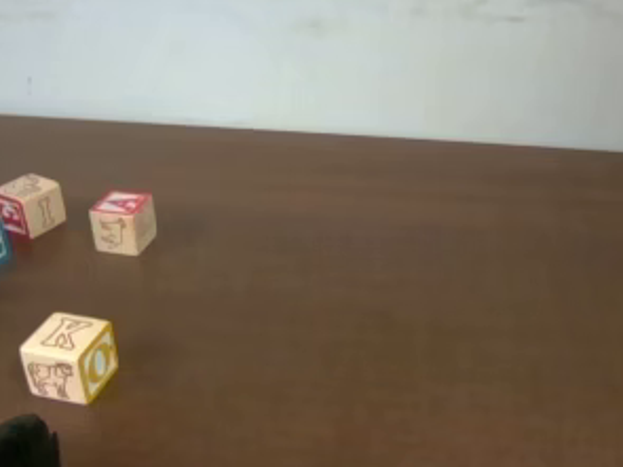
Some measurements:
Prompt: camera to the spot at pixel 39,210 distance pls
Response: That's 47.6 cm.

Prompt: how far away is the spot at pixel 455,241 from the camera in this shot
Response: 47.4 cm or so.

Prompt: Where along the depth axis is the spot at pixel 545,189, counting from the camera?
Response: About 54.4 cm from the camera.

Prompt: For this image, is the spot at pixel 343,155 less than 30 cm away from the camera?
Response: No.

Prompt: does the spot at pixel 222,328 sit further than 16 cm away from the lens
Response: Yes.

